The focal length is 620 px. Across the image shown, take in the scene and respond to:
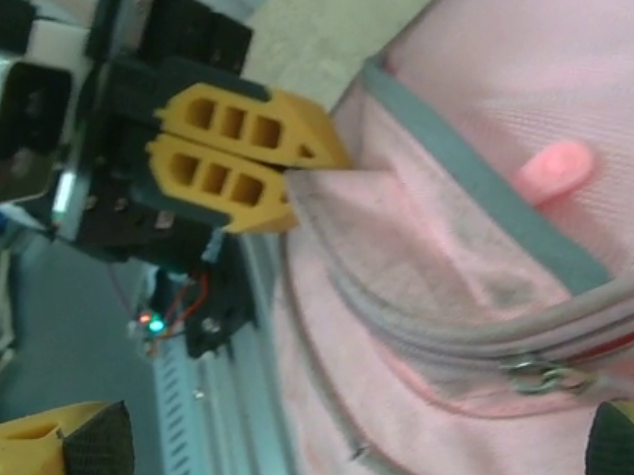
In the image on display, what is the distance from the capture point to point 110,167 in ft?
0.741

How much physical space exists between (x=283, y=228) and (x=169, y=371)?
1.066 ft

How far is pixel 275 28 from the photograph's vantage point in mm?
618

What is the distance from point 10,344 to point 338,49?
0.528m

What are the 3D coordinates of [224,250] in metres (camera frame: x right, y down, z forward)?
(-0.075, 0.010, 0.506)

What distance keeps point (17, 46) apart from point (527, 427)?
6.71 inches

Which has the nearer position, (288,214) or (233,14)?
(288,214)

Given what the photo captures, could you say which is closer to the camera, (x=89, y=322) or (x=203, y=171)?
(x=203, y=171)

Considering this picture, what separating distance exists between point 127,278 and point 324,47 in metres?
0.297

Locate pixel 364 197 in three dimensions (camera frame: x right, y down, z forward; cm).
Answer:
(1.4, -1.2, 18.3)

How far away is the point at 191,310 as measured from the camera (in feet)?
1.634

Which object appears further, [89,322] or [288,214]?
[89,322]

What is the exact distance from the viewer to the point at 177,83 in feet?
0.688

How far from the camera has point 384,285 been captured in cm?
15.5

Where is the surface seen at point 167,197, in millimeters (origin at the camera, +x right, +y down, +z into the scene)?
(-51, -14, 215)

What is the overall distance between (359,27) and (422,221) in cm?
38.4

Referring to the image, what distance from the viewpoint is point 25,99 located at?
17.3 centimetres

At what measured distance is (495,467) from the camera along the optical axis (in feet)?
0.505

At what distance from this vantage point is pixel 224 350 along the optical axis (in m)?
0.469

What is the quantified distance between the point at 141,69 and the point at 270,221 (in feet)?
0.224

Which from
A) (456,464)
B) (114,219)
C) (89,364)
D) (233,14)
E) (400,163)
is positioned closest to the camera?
(456,464)

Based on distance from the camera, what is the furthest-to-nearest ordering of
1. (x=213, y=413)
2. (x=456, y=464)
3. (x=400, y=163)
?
(x=213, y=413) → (x=400, y=163) → (x=456, y=464)

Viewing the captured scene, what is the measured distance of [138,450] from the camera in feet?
1.627
